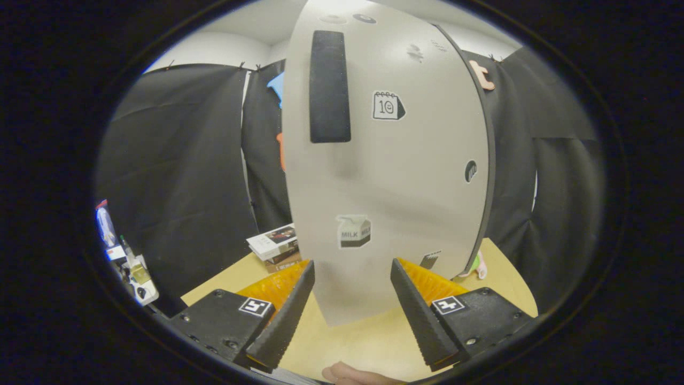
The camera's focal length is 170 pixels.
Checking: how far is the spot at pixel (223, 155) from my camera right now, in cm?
81.6 cm
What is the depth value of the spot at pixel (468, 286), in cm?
37.4 cm
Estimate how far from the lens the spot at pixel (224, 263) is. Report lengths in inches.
32.0 in
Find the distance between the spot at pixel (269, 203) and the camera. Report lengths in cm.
99.7 cm
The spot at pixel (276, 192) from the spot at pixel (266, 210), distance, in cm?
16.7 cm
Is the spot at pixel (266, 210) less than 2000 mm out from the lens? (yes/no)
yes
